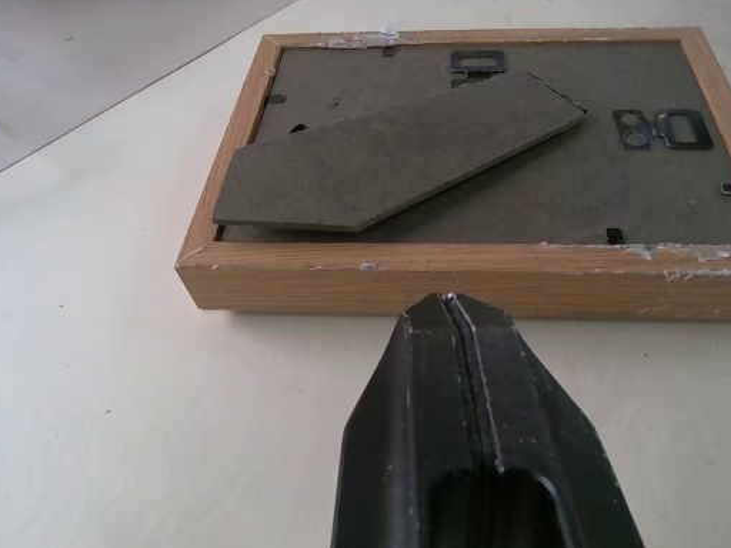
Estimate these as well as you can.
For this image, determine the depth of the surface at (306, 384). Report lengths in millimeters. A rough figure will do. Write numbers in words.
one hundred seventy-five millimetres
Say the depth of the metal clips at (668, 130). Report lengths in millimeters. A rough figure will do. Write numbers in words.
one hundred ninety-three millimetres
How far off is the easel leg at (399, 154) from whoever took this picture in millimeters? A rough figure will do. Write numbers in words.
one hundred seventy-seven millimetres
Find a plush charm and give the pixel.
can't see any plush charm
